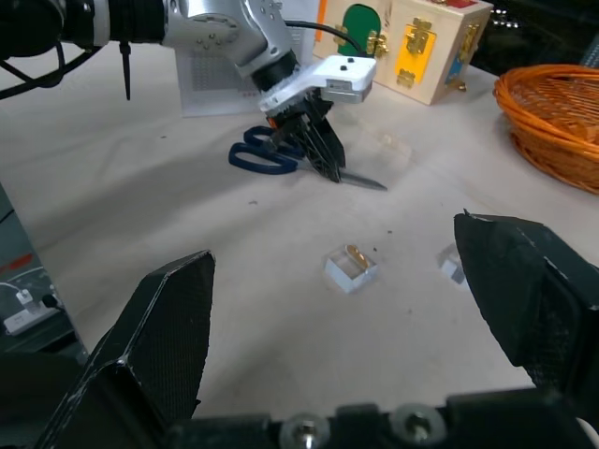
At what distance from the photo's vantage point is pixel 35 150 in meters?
0.353

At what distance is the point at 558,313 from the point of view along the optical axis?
63 millimetres

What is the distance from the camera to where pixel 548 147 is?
0.408 meters

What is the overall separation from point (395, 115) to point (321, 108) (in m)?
0.224

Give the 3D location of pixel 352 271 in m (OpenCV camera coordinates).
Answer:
(0.046, 0.040, 0.302)

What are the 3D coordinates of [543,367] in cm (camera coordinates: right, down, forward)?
(4.6, 2.7, 6.8)

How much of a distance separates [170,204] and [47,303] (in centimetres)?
75.0

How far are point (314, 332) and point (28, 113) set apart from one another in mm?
379

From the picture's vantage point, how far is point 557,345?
0.064 m

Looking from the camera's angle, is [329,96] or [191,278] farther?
[329,96]

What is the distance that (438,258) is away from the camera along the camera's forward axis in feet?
1.119

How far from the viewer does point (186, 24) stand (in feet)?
0.957

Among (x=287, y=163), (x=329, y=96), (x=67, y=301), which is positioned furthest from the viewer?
(x=287, y=163)

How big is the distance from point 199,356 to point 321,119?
307 mm

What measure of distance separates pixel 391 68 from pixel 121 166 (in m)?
0.400

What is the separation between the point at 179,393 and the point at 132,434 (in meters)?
0.012

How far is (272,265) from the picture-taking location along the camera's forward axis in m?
0.302

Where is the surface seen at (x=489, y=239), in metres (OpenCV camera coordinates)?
(0.043, 0.004, 0.082)

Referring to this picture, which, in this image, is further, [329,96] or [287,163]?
[287,163]

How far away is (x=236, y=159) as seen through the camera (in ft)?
1.270

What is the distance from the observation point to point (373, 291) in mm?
301

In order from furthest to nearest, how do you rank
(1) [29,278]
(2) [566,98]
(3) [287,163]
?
1. (1) [29,278]
2. (2) [566,98]
3. (3) [287,163]

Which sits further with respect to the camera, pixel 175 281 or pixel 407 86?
pixel 407 86
